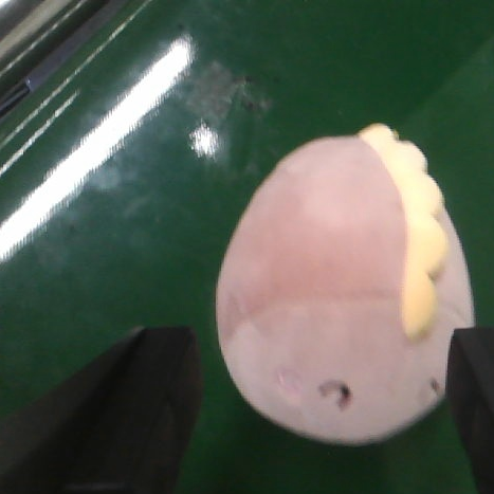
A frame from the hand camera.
- From this photo, how wide is the rounded yellow plush toy?
- ~3.3 in
